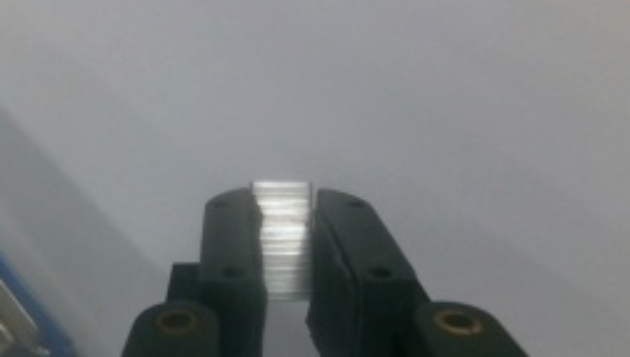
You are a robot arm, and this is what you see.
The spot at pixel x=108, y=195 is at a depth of 0.15 metres.
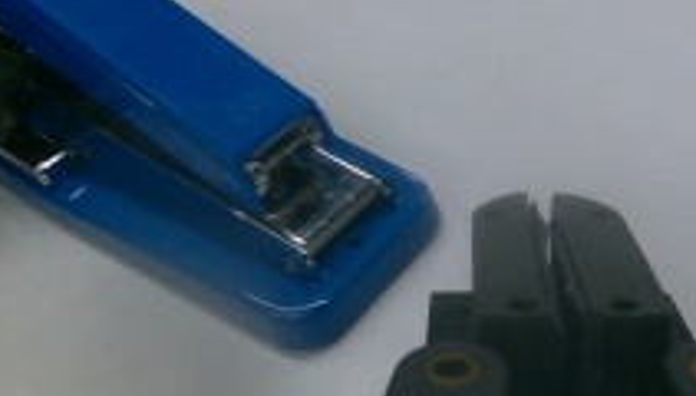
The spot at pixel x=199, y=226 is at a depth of 0.17 metres.
